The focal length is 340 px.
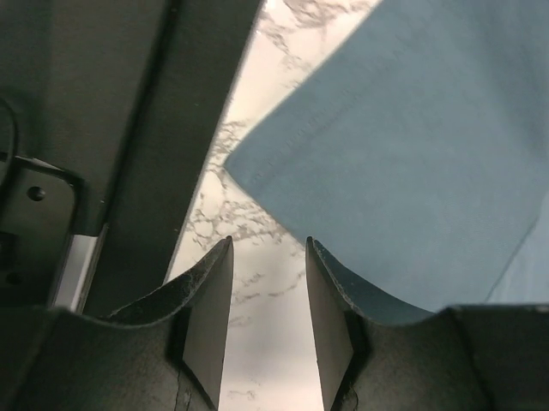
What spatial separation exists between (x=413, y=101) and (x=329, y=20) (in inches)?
2.39

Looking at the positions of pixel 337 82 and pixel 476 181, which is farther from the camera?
pixel 476 181

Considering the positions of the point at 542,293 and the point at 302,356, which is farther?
the point at 542,293

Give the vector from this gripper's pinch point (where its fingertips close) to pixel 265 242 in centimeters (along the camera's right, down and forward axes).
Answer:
(-0.2, -0.1, 3.0)

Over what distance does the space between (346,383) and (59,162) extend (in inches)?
5.54

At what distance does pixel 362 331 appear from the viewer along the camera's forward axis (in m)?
0.06

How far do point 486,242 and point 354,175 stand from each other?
0.11 m

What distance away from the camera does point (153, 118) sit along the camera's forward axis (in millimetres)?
150

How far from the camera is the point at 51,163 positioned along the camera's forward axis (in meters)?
0.14

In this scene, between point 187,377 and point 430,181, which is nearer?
point 187,377

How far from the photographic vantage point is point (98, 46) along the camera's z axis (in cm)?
13.4

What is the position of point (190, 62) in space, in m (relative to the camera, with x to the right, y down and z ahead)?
(-0.036, -0.064, 0.147)

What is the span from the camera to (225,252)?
135mm

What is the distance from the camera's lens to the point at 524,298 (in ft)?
0.79

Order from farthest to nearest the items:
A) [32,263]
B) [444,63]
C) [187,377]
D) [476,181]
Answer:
1. [476,181]
2. [444,63]
3. [32,263]
4. [187,377]

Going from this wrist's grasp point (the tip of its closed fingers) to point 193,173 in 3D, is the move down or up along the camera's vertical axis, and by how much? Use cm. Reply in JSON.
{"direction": "up", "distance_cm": 3.6}

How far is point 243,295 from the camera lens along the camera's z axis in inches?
7.31

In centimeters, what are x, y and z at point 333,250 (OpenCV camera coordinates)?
(3.4, 2.5, 19.0)

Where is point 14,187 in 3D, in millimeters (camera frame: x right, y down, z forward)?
(-108, -8, 138)

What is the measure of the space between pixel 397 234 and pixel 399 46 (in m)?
0.10

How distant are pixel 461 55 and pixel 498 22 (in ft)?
0.09

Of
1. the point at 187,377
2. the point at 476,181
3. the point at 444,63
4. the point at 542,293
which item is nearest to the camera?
the point at 187,377

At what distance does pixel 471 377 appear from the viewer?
3.2 centimetres

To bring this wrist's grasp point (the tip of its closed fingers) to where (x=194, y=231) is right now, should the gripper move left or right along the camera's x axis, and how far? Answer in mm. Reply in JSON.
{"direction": "left", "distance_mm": 37}

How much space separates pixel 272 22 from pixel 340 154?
7.1 cm

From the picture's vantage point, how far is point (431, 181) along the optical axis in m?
0.19

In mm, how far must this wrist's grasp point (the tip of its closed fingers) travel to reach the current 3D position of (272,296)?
51
